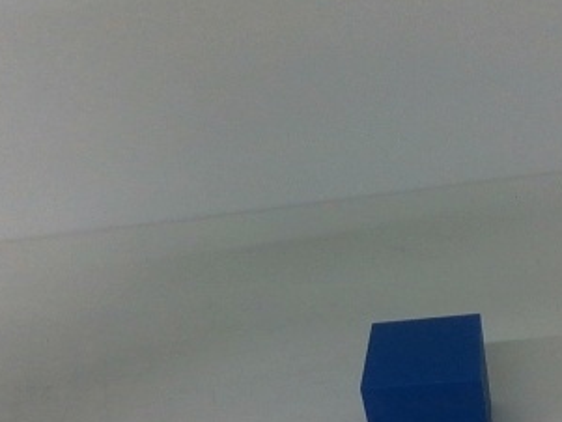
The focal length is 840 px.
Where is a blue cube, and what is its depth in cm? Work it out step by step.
Pixel: (426, 402)
Edges: (365, 403), (488, 392)
Span in pixels = √((488 − 365)² + (403 − 392)²) = 123 px
Real span ≈ 4.9 cm
Depth = focal length × real span ÷ span in pixels = 840 × 4.9 ÷ 123 = 33.5 cm
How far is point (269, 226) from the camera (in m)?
0.62
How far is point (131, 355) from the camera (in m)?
0.49
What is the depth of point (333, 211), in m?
0.63
